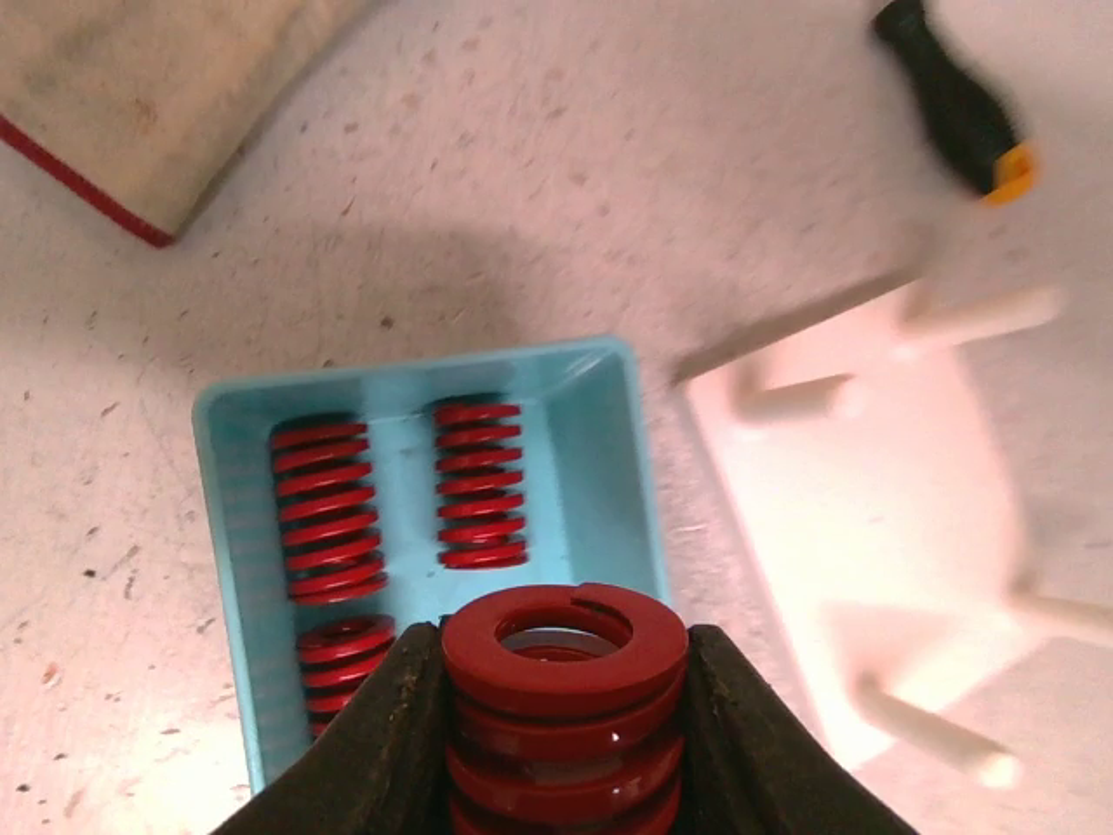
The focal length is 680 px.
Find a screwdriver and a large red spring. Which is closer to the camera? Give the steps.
Screwdriver: at (971, 131), depth: about 27.9 cm
Large red spring: at (566, 674), depth: about 7.8 cm
Depths: 7.8 < 27.9
Closer: large red spring
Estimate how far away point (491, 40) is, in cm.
25.4
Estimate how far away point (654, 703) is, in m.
0.078
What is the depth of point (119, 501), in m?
0.212
